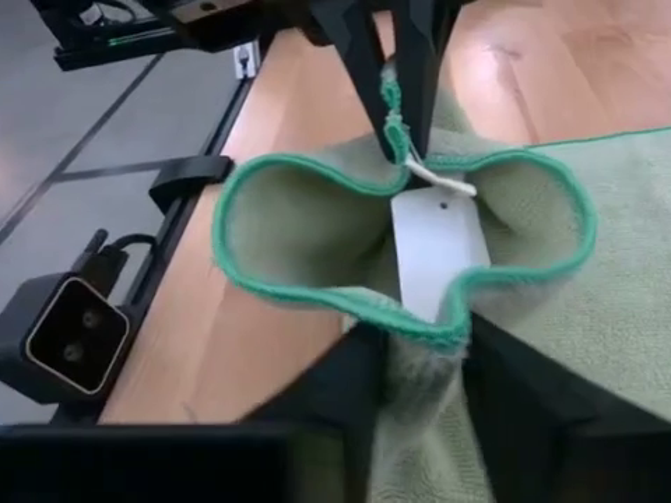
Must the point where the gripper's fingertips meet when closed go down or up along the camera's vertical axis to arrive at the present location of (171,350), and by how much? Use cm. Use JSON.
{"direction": "down", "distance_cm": 3.1}

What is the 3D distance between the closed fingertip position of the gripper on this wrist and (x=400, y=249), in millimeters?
34

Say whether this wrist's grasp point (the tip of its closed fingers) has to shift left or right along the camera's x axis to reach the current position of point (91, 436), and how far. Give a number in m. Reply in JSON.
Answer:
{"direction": "left", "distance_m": 0.039}

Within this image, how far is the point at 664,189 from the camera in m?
0.224

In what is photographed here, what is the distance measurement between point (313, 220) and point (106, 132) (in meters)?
2.540

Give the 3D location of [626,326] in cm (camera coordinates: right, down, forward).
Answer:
(12.3, 3.2, 18.0)

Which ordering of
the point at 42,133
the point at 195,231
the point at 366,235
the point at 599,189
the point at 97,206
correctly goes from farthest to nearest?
1. the point at 42,133
2. the point at 97,206
3. the point at 195,231
4. the point at 599,189
5. the point at 366,235

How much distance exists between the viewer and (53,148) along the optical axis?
237.2 centimetres

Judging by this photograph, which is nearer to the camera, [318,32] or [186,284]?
[318,32]

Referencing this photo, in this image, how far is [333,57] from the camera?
1.441ft

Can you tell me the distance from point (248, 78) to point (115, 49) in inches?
8.96

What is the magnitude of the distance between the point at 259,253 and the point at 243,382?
0.327 feet

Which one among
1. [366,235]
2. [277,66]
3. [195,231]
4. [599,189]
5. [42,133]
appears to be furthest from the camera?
[42,133]

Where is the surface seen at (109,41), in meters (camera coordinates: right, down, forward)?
(-0.271, -0.254, 0.569)

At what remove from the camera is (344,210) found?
159 mm

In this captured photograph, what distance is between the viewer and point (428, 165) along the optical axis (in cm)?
14.9

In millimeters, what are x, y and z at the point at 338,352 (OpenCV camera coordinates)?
(1, 18, 82)

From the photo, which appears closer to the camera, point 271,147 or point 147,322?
point 147,322

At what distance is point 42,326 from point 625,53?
0.405 metres

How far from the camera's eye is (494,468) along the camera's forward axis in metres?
0.080

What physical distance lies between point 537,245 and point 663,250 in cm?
10.7

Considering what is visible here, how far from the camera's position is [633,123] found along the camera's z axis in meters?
0.266

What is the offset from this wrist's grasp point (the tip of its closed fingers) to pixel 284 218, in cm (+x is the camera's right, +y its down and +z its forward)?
(-3.6, -3.0, 3.8)

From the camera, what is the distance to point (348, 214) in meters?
0.160

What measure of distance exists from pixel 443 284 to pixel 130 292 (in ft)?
0.695

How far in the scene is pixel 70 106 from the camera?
2726 millimetres

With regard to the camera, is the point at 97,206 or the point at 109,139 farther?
the point at 109,139
